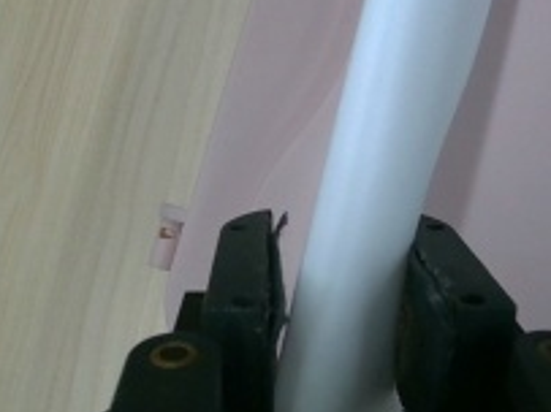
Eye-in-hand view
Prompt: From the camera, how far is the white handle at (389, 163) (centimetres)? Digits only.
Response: 8.5

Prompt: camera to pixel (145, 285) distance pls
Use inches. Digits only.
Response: 12.2

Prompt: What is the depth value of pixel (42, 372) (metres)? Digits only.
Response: 0.312

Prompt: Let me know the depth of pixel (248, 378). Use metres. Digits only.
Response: 0.078

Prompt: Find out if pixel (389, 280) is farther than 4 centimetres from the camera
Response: yes

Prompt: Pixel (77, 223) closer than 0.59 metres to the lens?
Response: yes

